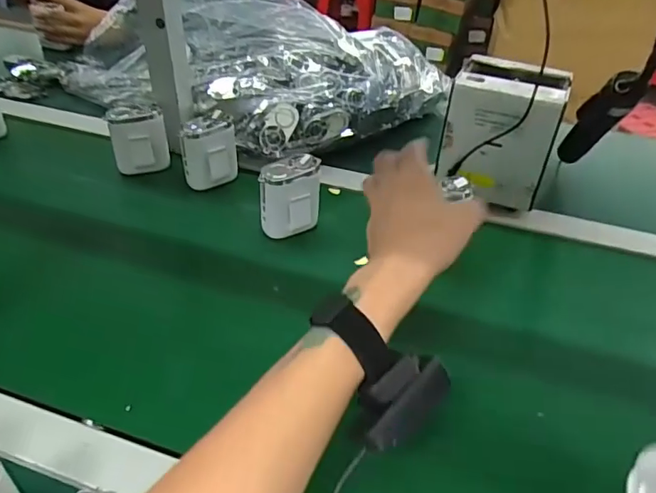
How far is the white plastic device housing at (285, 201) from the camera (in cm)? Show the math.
Endpoints: (289, 156), (289, 237)
True size ≈ 9.2 cm
Apparent size = 237 − 156 = 81 px
Focal length ≈ 530 px
Depth = focal length × true size ÷ apparent size = 530 × 9.2 ÷ 81 = 60.2 cm
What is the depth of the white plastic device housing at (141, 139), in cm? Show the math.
Endpoints: (130, 104), (144, 174)
True size ≈ 9.4 cm
Apparent size = √((144 − 130)² + (174 − 104)²) = 71 px
Depth = focal length × true size ÷ apparent size = 530 × 9.4 ÷ 71 = 70.2 cm
